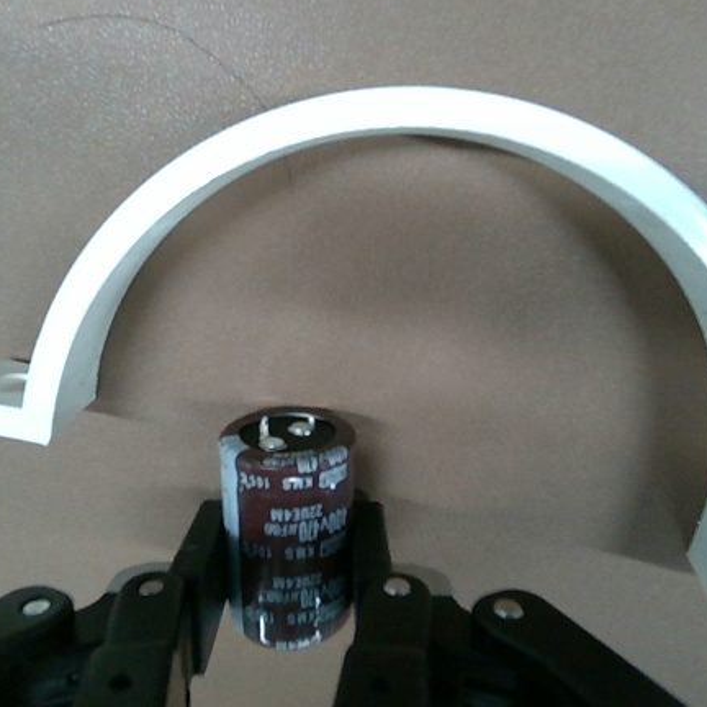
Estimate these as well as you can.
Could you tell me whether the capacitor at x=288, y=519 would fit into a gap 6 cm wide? Yes
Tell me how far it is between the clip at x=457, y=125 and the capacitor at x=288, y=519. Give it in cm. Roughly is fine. 8
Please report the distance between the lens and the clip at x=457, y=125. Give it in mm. 113
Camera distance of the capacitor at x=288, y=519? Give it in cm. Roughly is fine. 13
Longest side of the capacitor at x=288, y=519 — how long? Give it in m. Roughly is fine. 0.05
